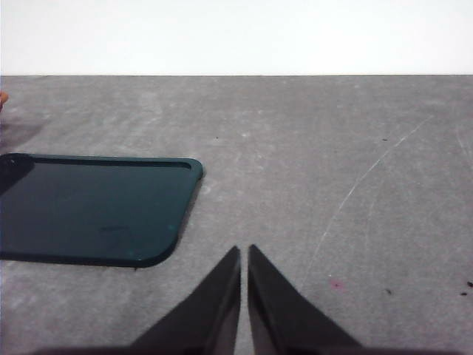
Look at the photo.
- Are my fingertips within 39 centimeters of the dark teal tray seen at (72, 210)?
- yes
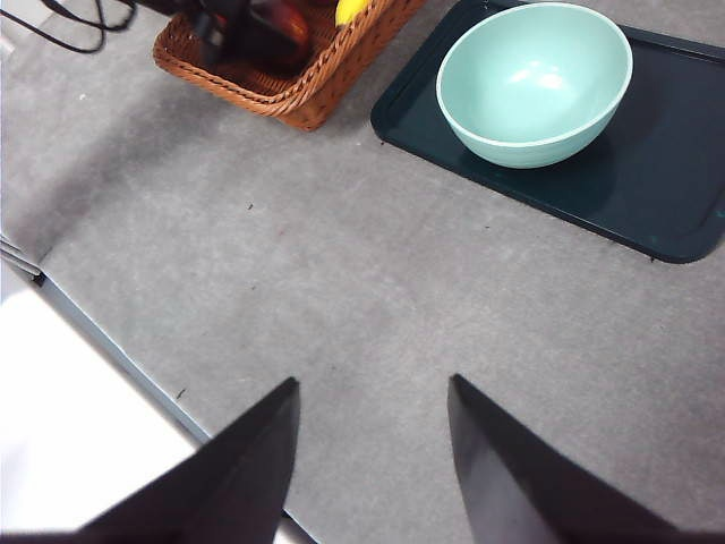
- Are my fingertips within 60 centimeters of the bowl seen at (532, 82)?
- yes
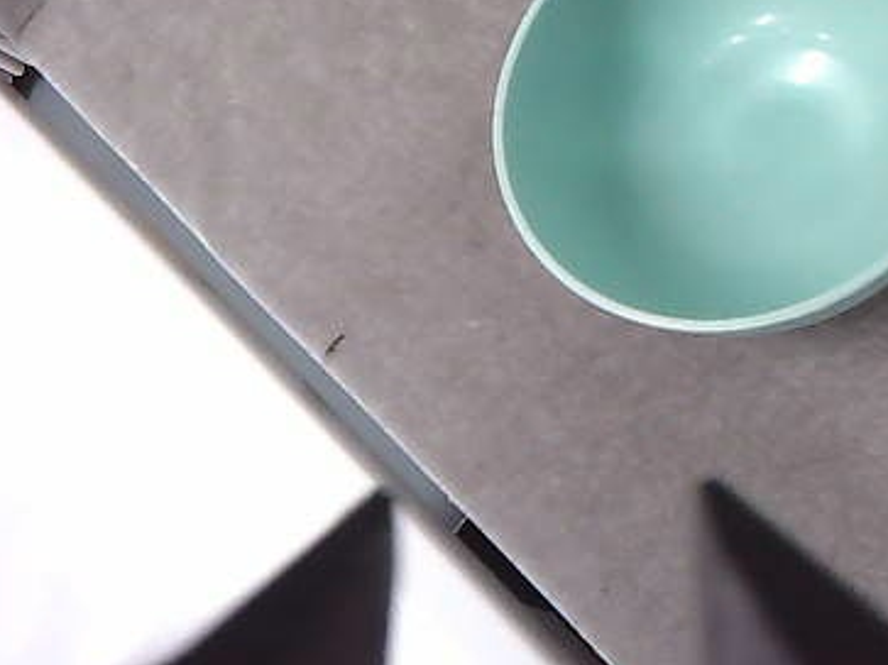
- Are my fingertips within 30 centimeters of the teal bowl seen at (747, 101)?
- yes
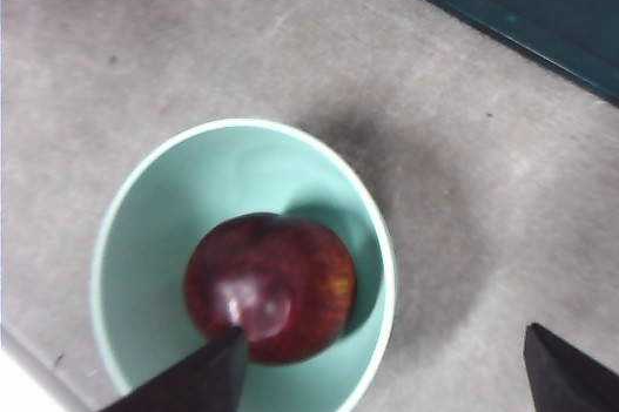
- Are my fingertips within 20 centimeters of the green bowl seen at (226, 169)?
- yes
